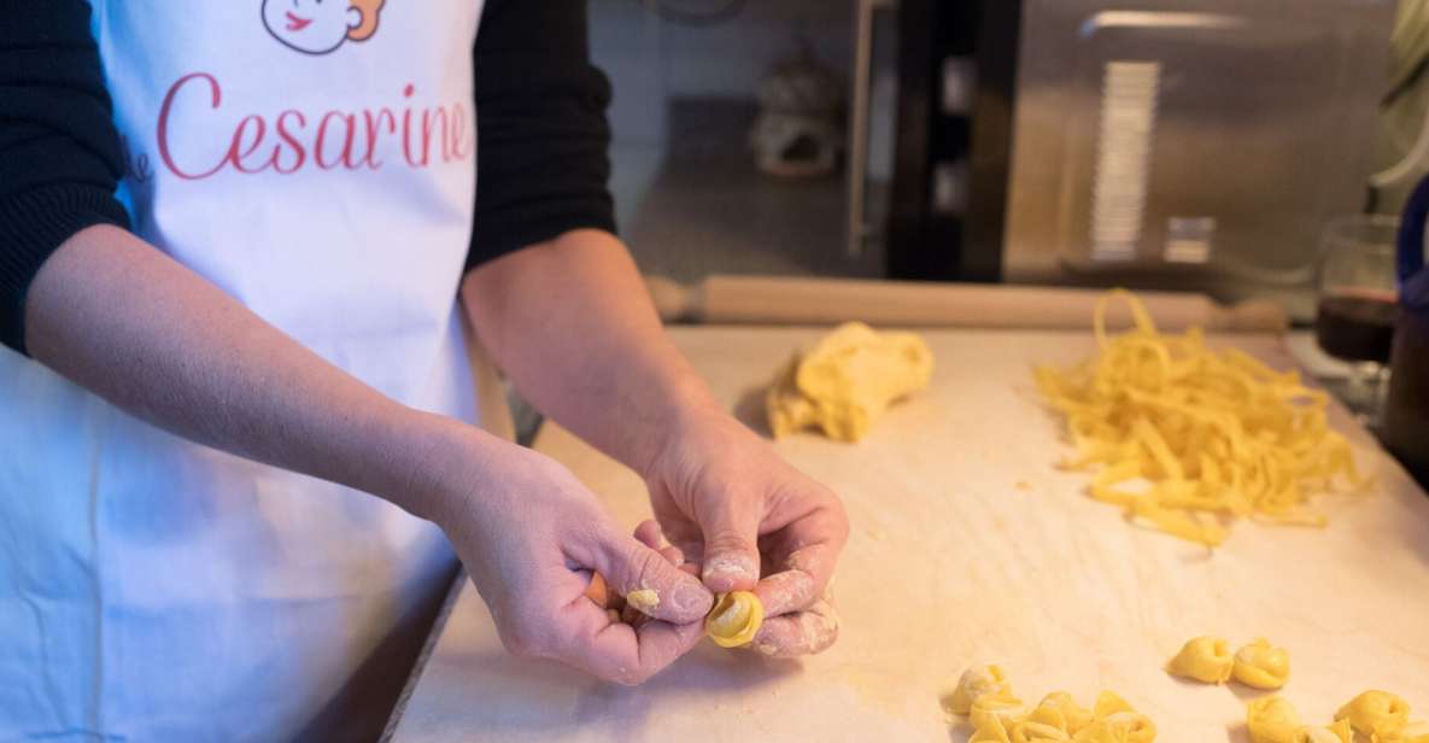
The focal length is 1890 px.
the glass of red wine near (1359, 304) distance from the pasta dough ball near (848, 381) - 52 cm
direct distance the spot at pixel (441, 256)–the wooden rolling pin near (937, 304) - 65 cm
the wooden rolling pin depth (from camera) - 201 cm
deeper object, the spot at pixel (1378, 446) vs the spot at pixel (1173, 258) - the spot at pixel (1173, 258)
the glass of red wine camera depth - 184 cm
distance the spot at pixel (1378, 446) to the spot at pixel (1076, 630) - 45 cm
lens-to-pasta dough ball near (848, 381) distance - 175 cm
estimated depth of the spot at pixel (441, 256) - 155 cm
